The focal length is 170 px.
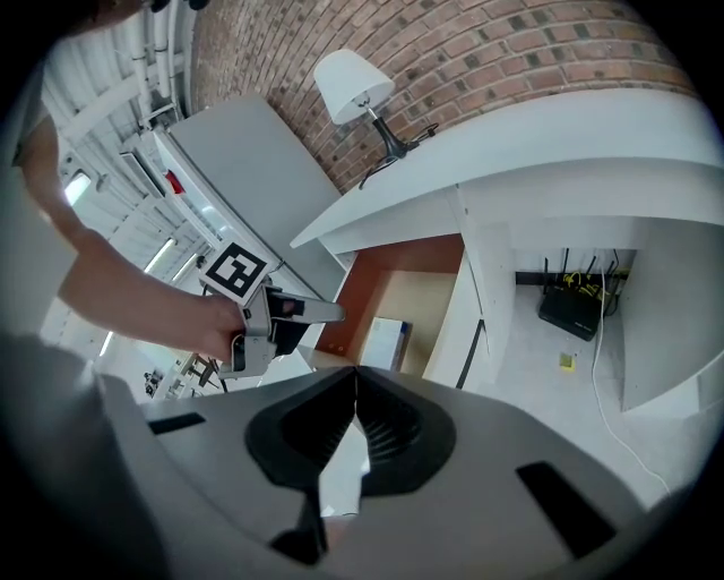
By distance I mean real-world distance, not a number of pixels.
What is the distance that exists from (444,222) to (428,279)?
20.6 cm

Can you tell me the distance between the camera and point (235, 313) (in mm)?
166

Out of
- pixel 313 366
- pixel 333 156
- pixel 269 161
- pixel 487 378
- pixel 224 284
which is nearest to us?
pixel 224 284

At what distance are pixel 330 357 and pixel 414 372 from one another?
0.666 feet

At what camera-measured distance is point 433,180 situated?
0.10 metres

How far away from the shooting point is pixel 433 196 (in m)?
0.17

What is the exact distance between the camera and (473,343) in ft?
0.91

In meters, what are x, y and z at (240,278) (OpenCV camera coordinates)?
(-0.130, -0.008, 0.166)

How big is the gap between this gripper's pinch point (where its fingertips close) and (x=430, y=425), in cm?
6.9

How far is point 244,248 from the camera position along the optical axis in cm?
18.0

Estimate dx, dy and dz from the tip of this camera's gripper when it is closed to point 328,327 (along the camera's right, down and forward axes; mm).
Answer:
(-69, 55, 318)

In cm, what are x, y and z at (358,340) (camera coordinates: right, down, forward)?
(-0.1, 15.0, 45.3)

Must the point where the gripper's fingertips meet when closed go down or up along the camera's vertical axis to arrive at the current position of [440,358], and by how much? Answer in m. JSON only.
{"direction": "down", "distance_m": 0.040}

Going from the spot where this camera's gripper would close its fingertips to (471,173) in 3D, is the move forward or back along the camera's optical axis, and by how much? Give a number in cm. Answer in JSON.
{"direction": "back", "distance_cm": 2.3}

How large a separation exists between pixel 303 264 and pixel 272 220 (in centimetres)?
24.3

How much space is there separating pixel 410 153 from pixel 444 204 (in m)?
0.29

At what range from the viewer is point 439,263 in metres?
0.33

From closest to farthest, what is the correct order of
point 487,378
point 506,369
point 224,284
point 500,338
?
point 224,284 < point 500,338 < point 487,378 < point 506,369

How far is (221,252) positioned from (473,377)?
0.51 meters

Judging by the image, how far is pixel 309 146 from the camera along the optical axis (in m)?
0.80

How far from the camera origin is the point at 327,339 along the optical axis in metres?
0.42

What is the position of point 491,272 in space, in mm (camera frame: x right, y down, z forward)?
(226, -22, 247)

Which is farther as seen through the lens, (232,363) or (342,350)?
(342,350)

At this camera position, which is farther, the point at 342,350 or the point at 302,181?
the point at 302,181

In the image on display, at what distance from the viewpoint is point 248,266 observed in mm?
175

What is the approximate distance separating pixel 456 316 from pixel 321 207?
819mm

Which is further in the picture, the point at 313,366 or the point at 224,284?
the point at 313,366
